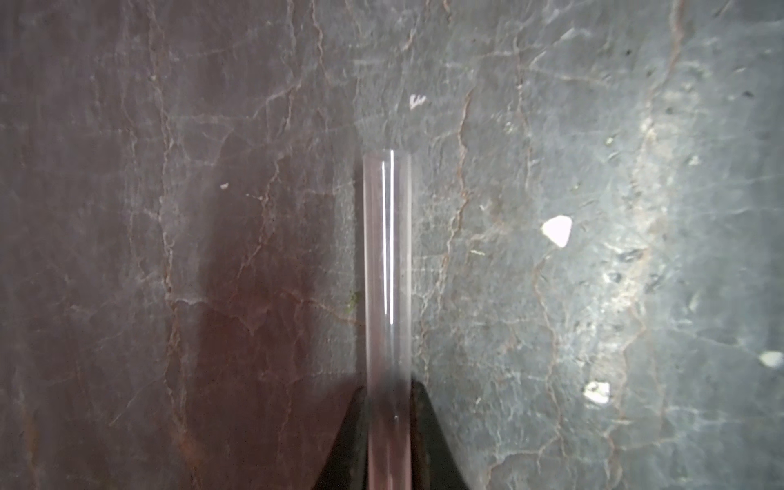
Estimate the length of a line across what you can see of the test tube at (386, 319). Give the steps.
True span ≈ 1.6 cm
Endpoints: (366, 319), (410, 319)
Span in pixels = 410 − 366 = 44 px
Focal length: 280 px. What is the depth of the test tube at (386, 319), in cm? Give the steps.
Depth = focal length × true span ÷ span in pixels = 280 × 1.6 ÷ 44 = 10.2 cm
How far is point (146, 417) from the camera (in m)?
0.125
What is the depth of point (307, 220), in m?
0.103
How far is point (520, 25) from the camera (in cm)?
8.5
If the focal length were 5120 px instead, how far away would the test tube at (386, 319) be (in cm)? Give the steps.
Depth = focal length × true span ÷ span in pixels = 5120 × 1.6 ÷ 44 = 186.2 cm
